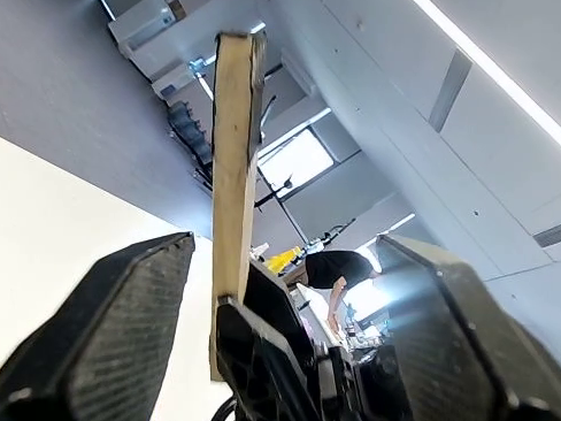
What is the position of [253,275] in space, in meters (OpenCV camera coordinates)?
(-0.013, 0.032, 0.168)

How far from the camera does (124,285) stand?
0.065 m

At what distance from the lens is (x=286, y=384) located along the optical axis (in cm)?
12.7

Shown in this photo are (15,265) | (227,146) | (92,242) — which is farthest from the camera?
(92,242)

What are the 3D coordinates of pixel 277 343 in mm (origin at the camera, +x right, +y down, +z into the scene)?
(-1, 50, 128)

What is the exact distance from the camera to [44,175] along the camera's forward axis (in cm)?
48.7

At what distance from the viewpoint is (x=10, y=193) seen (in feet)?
1.325

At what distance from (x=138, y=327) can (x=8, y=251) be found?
37.0 cm

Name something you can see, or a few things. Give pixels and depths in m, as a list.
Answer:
- crossbar (233, 162): 0.111 m

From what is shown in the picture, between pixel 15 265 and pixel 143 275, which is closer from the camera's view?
pixel 143 275

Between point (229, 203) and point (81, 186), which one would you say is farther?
point (81, 186)

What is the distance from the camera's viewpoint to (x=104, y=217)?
0.561 meters

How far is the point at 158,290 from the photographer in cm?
7.8

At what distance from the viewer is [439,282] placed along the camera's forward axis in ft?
0.212

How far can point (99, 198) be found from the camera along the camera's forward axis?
1.923ft

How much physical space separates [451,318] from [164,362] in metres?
0.063

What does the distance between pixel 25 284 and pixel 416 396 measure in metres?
0.389

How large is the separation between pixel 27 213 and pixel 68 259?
6.7 cm
